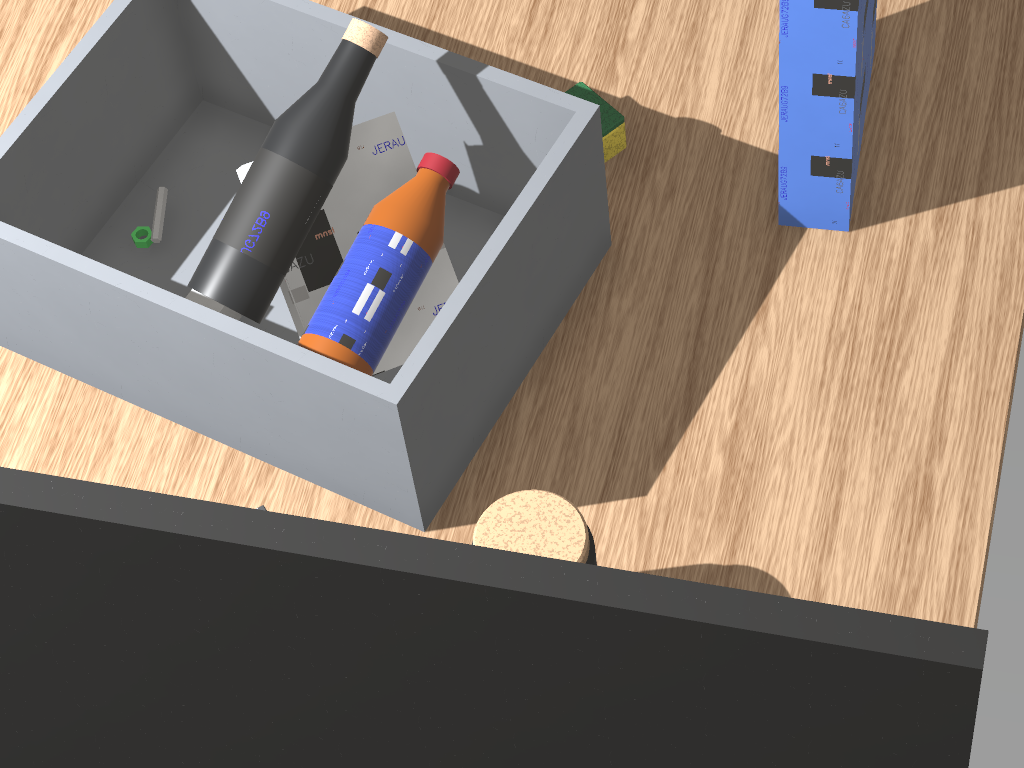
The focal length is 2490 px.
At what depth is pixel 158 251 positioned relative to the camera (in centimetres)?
202.9

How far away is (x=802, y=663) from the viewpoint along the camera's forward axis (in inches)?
44.58

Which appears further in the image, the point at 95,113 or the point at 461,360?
the point at 95,113

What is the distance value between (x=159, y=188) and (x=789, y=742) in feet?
3.291

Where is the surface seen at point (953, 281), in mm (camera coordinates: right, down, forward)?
(346, -80, 1948)

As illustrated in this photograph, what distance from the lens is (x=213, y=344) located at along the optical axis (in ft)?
5.878

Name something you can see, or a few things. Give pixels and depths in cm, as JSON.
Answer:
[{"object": "nut", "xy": [140, 233], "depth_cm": 203.7}]

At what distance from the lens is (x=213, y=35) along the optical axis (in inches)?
79.95

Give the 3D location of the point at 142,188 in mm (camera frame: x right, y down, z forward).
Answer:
(-307, -163, 2069)

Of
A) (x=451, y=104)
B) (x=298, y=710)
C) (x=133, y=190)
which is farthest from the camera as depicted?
(x=133, y=190)

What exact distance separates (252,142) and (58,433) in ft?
1.032

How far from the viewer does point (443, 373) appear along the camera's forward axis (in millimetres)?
1775

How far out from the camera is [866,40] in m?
1.939

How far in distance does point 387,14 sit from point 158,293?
0.473m

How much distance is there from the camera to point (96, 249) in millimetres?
2036

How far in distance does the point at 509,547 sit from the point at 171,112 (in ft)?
1.943

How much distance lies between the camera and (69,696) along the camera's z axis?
1363 millimetres

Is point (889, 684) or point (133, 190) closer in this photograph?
point (889, 684)
